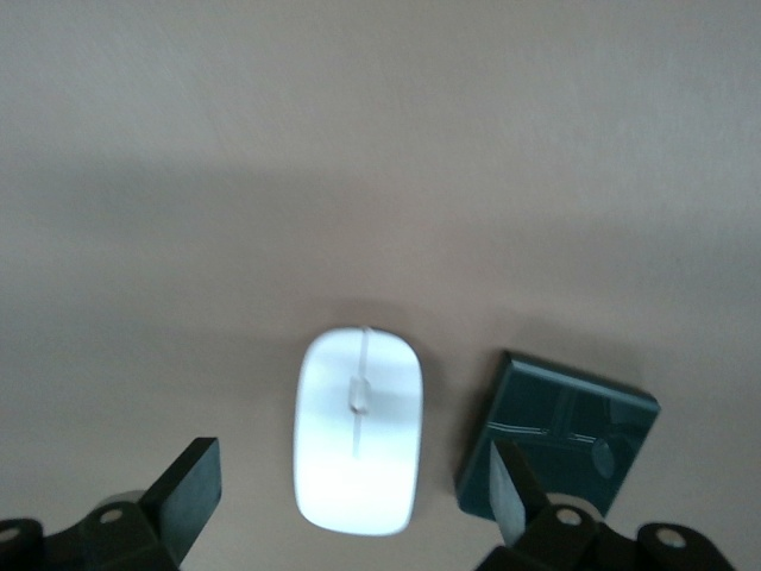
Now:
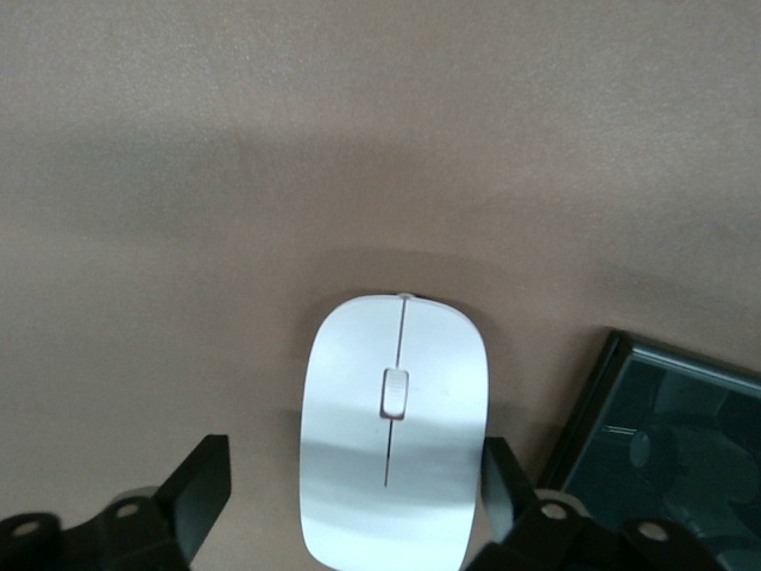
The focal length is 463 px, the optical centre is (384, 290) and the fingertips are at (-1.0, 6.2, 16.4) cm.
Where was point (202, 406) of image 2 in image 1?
[203, 399]
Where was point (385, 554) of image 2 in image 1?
[354, 504]
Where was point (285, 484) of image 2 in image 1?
[279, 462]
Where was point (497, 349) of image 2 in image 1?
[429, 364]
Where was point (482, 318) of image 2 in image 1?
[418, 343]
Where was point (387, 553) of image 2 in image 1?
[355, 503]
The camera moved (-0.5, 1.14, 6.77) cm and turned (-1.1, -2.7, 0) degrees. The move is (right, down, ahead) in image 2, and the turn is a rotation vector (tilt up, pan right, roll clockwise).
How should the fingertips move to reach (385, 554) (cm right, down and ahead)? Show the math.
In image 1: (354, 504)
Lens distortion: small
With the camera's turn undone = (354, 504) rotated by (1.1, 2.7, 0) degrees = (376, 493)
Shift in y = 493 - 554 = -61 px
Pixels from centre = 493 - 290 = 203 px
Depth = (focal length * move down - pixels from centre * move ahead) / shift = (463 * 1.14 - 203 * 6.77) / (-61) = (527.82 - 1374.31) / (-61) = -846.49 / (-61) = 13.9 cm
Right of the camera = (x - centre x) * depth / focal length = (385 - 384) * 13.9 / 463 = 0.0 cm
Down from the camera = (y - centre y) * depth / focal length = (554 - 290) * 13.9 / 463 = 7.9 cm
From the fingertips = (right, down, depth) - fingertips = (0.0, 7.9, 13.9) - (-1.0, 6.2, 16.4) = (1.0, 1.7, -2.5) cm
Between the fingers? maybe
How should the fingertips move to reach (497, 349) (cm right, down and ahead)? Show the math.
In image 1: (429, 364)
Lens distortion: small
With the camera's turn undone = (429, 364) rotated by (1.1, 2.7, 0) degrees = (451, 355)
Shift in x = 451 - 497 = -46 px
Pixels from centre = 451 - 384 = 67 px
Depth = (focal length * move right - pixels from centre * move ahead) / shift = (463 * (-0.5) - 67 * 6.77) / (-46) = (-231.5 - 453.59) / (-46) = -685.09 / (-46) = 14.9 cm
Right of the camera = (x - centre x) * depth / focal length = (497 - 384) * 14.9 / 463 = 3.6 cm
Down from the camera = (y - centre y) * depth / focal length = (349 - 290) * 14.9 / 463 = 1.9 cm
From the fingertips = (right, down, depth) - fingertips = (3.6, 1.9, 14.9) - (-1.0, 6.2, 16.4) = (4.6, -4.3, -1.5) cm
Between the fingers? no
